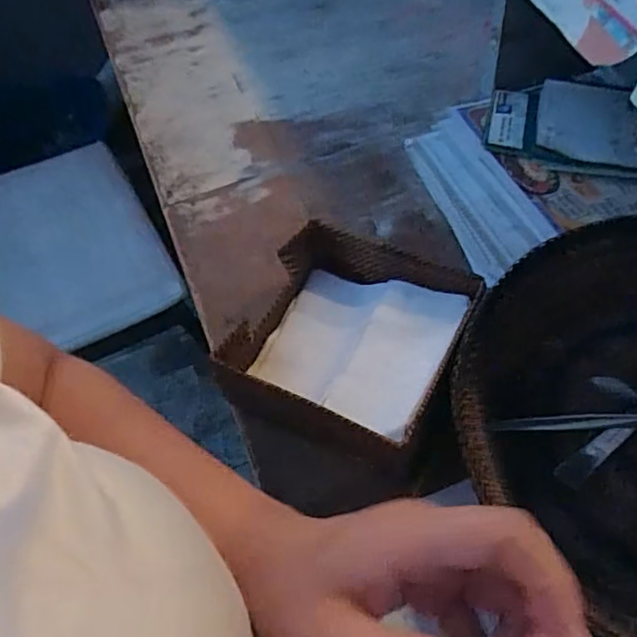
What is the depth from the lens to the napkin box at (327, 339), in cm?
44.9
